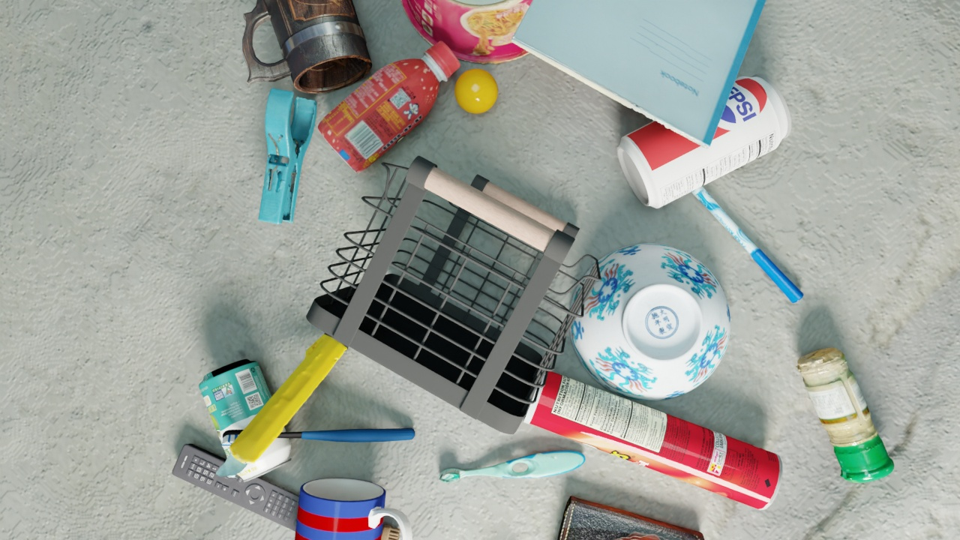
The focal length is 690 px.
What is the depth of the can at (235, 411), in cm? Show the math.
Edges: (224, 366), (267, 472)
Physical size across the view ≈ 10.5 cm
Size in pixels = sqrt((267 - 224)^2 + (472 - 366)^2) = 114 px
Depth = focal length * physical size / size in pixels = 690 * 10.5 / 114 = 63.6 cm
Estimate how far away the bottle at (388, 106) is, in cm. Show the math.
Edges: (335, 151), (451, 51)
Physical size across the view ≈ 14.0 cm
Size in pixels = sqrt((451 - 335)^2 + (151 - 51)^2) = 153 px
Depth = focal length * physical size / size in pixels = 690 * 14.0 / 153 = 63.1 cm
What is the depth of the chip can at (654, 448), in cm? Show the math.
Edges: (538, 396), (776, 484)
Physical size across the view ≈ 22.1 cm
Size in pixels = sqrt((776 - 538)^2 + (484 - 396)^2) = 254 px
Depth = focal length * physical size / size in pixels = 690 * 22.1 / 254 = 60.0 cm
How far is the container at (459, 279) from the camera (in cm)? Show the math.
Edges: (346, 232), (560, 348)
Physical size across the view ≈ 18.8 cm
Size in pixels = sqrt((560 - 346)^2 + (348 - 232)^2) = 243 px
Depth = focal length * physical size / size in pixels = 690 * 18.8 / 243 = 53.4 cm
